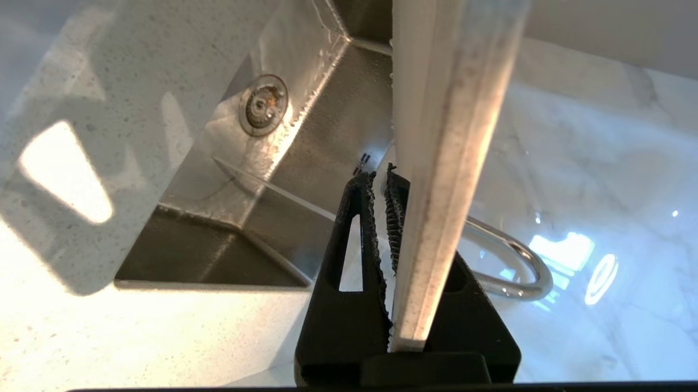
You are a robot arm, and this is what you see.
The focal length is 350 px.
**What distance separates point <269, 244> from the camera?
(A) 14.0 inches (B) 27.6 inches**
(B) 27.6 inches

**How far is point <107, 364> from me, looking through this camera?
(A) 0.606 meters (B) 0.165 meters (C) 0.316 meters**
(C) 0.316 meters

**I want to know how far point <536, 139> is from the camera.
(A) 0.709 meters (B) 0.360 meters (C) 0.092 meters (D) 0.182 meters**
(A) 0.709 meters

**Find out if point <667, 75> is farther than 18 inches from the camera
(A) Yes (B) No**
(A) Yes

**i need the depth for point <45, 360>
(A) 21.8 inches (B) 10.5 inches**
(B) 10.5 inches

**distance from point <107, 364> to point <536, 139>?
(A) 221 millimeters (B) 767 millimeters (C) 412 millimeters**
(B) 767 millimeters

